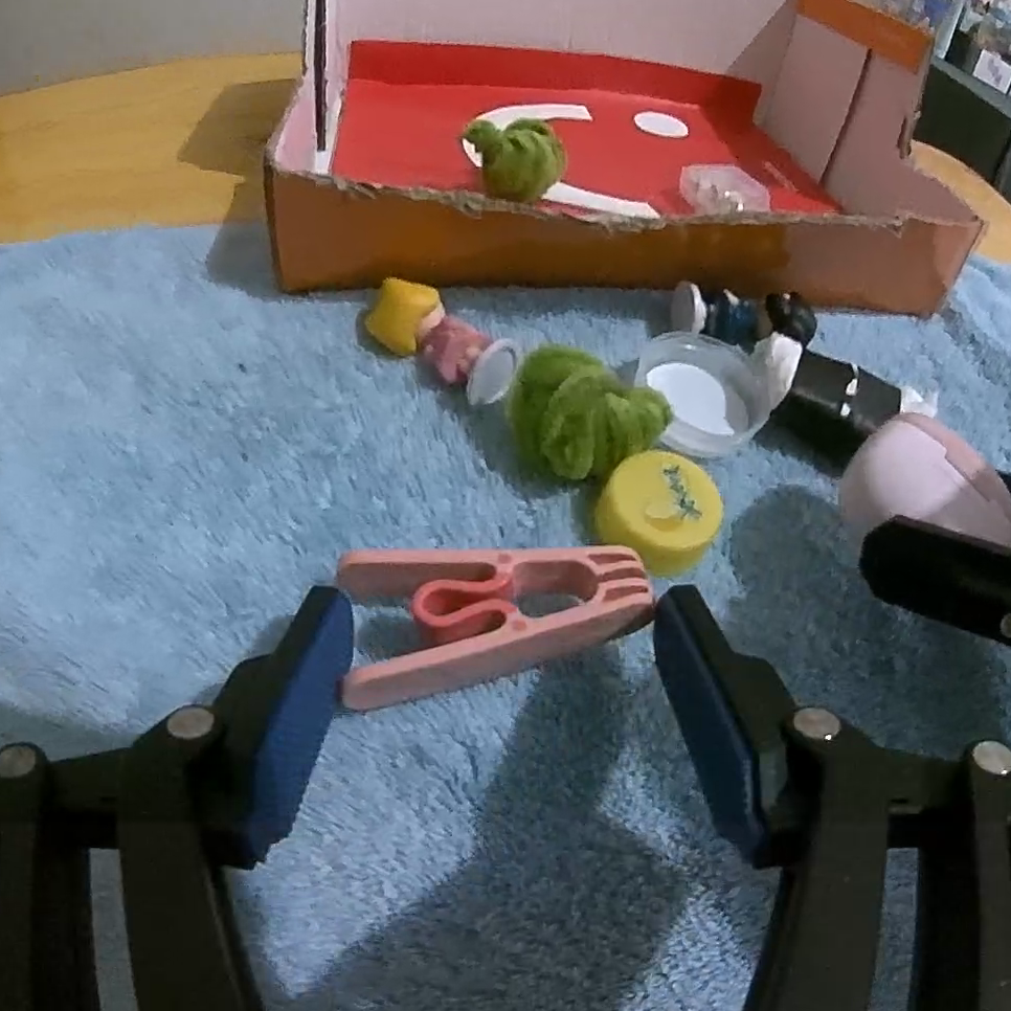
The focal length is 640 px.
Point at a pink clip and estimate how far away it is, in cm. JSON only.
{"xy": [480, 636], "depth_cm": 11.0}
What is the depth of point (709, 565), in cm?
15.1
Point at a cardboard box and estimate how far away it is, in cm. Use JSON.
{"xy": [835, 70], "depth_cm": 28.8}
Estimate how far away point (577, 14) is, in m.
0.32
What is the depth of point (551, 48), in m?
0.33
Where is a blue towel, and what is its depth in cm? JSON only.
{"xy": [39, 504], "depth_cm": 13.7}
